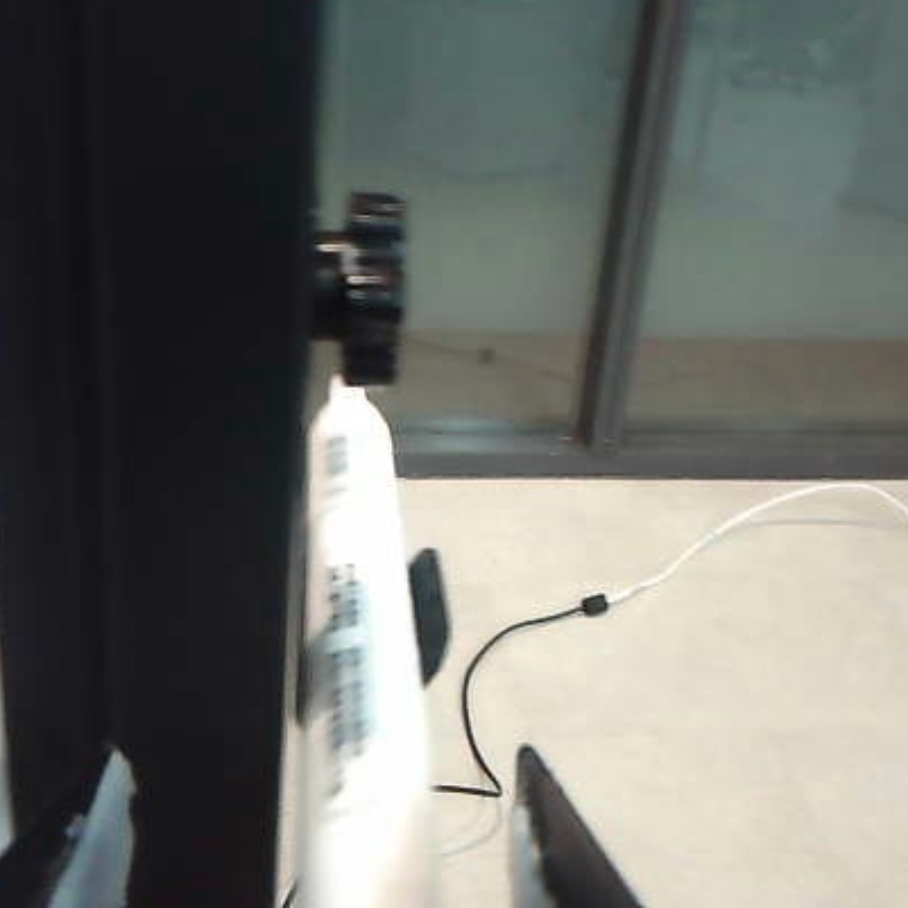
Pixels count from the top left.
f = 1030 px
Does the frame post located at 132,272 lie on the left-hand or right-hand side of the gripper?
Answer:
Left.
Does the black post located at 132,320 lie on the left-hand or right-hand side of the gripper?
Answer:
Left.
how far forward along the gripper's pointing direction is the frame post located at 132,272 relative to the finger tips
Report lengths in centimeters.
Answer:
2.8 centimeters.
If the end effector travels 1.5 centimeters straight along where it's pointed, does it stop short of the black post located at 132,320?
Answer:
Yes.
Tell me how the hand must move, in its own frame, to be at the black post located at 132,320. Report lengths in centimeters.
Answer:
Left 2.0 centimeters, up 3.1 centimeters, forward 2.7 centimeters.
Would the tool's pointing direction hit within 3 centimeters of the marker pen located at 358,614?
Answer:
Yes.
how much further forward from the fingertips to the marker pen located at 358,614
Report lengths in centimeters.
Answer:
3.3 centimeters.
